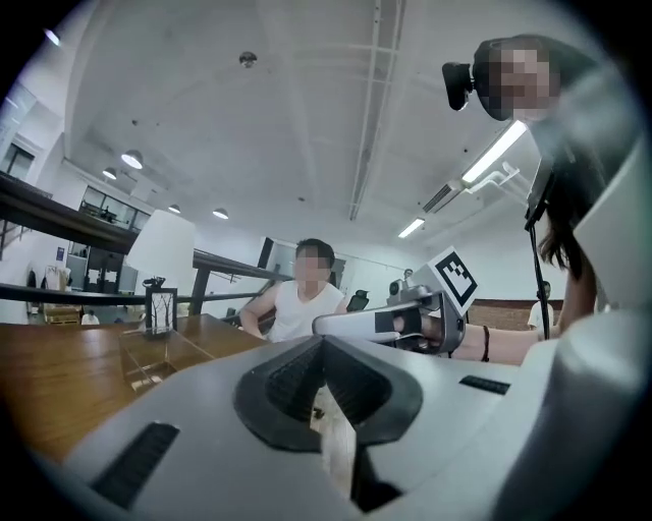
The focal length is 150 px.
the surface at (x=341, y=177) camera depth = 3.2 meters
farther item, the surface at (x=462, y=321) vs the surface at (x=241, y=312) = the surface at (x=241, y=312)
the surface at (x=404, y=267) z distance from camera = 4.8 meters
sensor-to-surface at (x=358, y=147) distance = 2.3 meters
